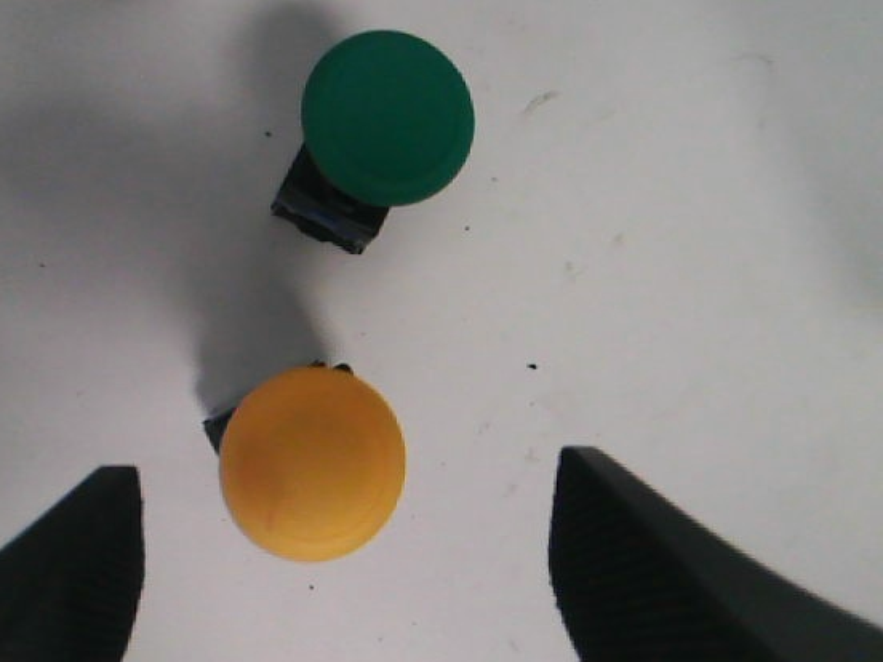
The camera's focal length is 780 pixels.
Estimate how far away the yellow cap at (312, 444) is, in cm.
16.1
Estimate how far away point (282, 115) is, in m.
0.246
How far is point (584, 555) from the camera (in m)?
0.103
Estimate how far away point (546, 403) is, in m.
0.255
